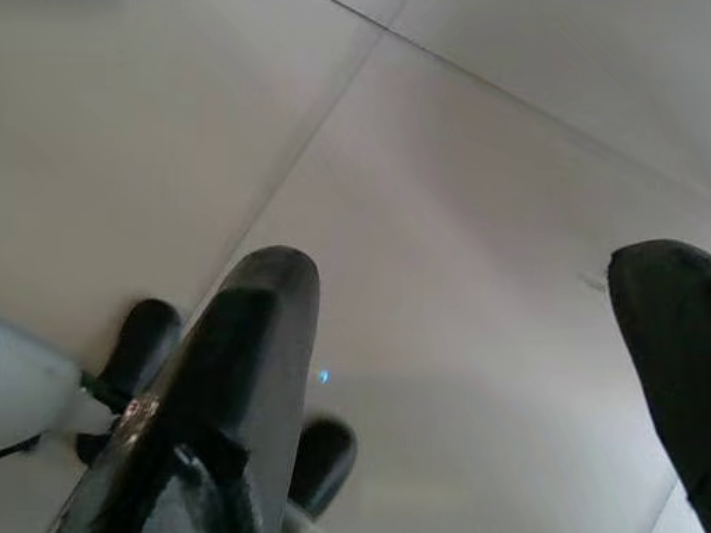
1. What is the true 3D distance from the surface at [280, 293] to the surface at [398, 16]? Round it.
Approx. 72 centimetres
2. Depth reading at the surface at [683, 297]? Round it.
Approx. 8 centimetres
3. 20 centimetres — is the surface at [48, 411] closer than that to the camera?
No
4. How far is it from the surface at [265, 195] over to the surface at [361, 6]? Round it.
Approx. 28 centimetres
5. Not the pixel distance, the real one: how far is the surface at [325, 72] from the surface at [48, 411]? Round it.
Approx. 49 centimetres
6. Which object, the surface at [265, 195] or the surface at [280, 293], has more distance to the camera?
The surface at [265, 195]
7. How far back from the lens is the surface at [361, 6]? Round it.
Approx. 72 centimetres
